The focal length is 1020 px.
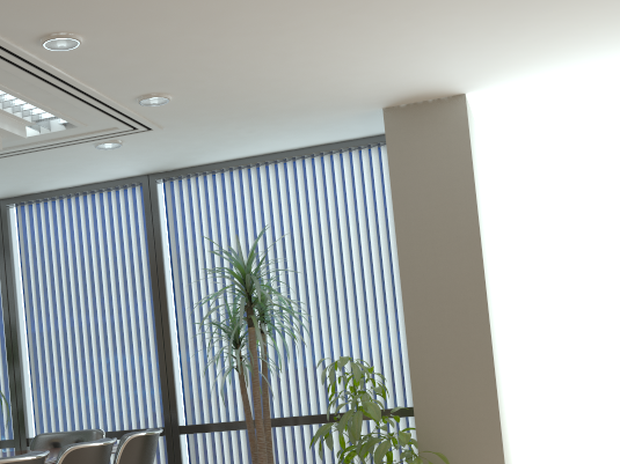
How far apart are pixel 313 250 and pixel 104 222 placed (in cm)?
199

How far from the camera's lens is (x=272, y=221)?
897 cm

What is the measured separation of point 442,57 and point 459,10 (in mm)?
828

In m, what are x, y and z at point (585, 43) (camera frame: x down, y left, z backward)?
(-1.17, -1.72, -6.84)

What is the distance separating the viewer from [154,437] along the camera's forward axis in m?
6.47

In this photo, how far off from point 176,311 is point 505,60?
12.1 feet

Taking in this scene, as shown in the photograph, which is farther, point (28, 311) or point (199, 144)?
point (28, 311)

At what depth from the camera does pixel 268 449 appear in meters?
7.98

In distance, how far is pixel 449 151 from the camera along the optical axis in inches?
302

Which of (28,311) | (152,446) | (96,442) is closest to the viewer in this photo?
(96,442)

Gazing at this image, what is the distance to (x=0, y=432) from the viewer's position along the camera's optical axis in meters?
9.28

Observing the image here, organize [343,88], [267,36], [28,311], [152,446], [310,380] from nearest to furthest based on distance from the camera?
[267,36] → [152,446] → [343,88] → [310,380] → [28,311]

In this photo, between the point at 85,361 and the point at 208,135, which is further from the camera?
the point at 85,361

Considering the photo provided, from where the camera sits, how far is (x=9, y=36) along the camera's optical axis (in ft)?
17.7

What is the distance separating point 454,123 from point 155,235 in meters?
2.87

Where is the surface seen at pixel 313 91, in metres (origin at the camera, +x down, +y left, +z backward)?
(-0.95, -0.01, -7.16)

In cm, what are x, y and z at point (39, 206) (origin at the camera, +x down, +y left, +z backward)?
(-25, 254, -952)

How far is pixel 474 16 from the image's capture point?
605 centimetres

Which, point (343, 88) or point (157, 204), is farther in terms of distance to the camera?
point (157, 204)

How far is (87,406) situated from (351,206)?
9.92 feet

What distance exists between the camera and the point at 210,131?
7883 mm

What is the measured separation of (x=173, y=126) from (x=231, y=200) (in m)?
1.52

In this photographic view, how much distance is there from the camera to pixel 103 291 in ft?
30.3
